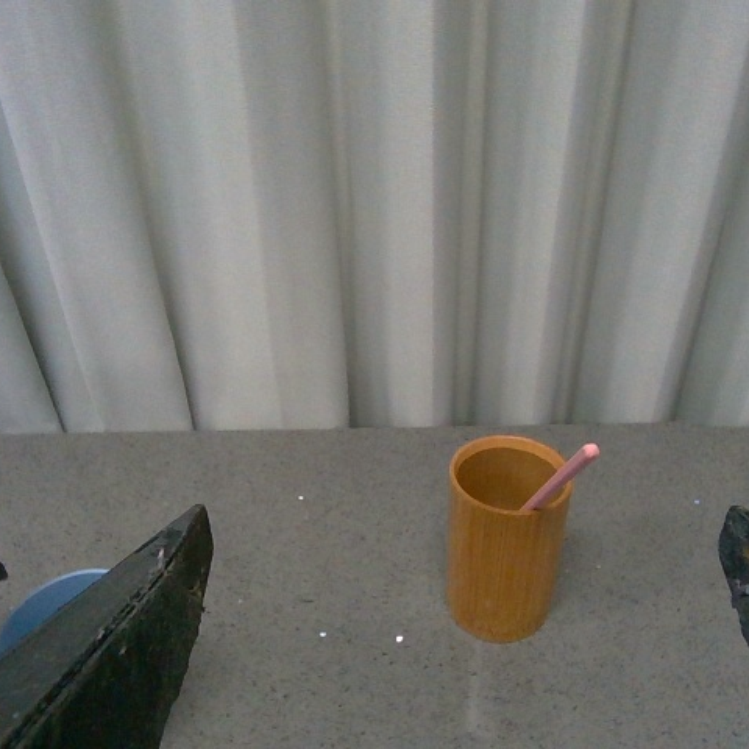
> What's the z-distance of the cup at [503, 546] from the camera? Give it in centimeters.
about 40 centimeters
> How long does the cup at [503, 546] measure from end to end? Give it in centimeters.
about 15 centimeters
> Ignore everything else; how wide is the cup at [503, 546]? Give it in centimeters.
about 8 centimeters
